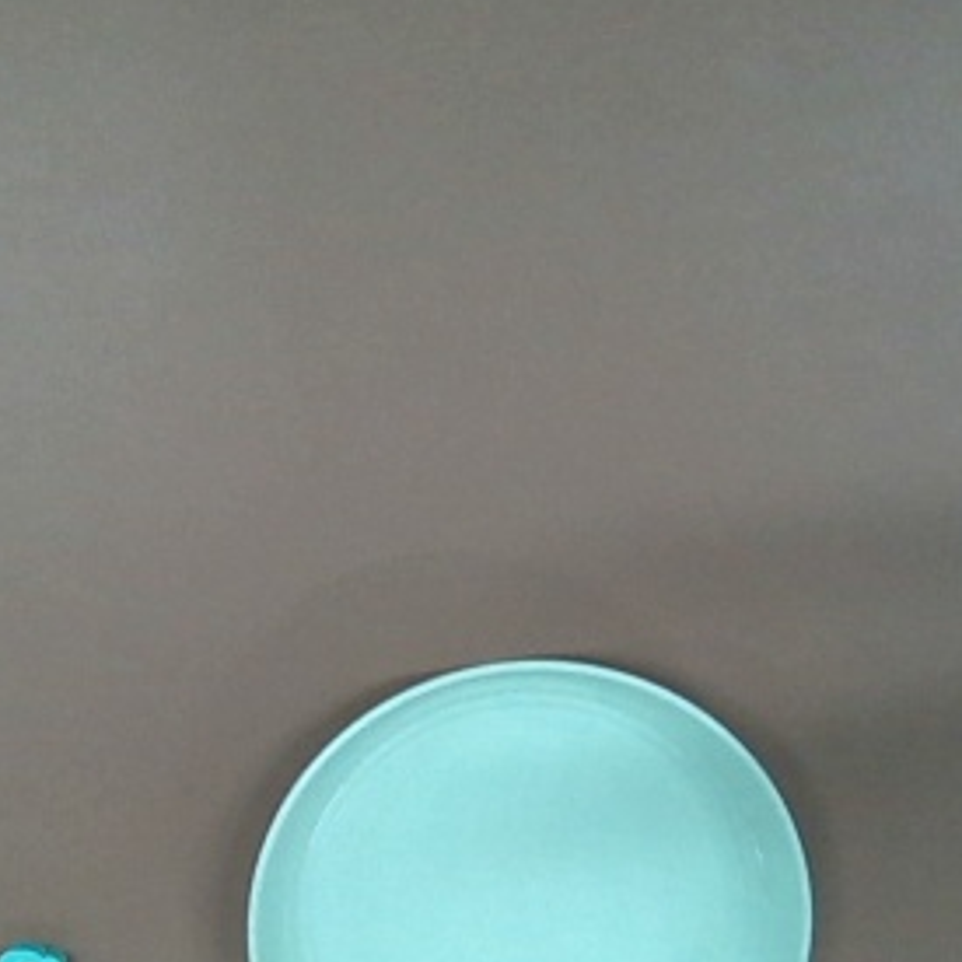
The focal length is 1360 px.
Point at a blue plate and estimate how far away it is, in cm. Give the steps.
Location: (529, 928)
Edges: (250, 925), (809, 925)
Apparent span = 809 - 250 = 559 px
Actual span ≈ 19.7 cm
Depth = focal length · actual span / apparent span = 1360 · 19.7 / 559 = 47.9 cm
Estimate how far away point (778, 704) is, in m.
0.483
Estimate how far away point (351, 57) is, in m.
0.439
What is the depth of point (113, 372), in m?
0.458
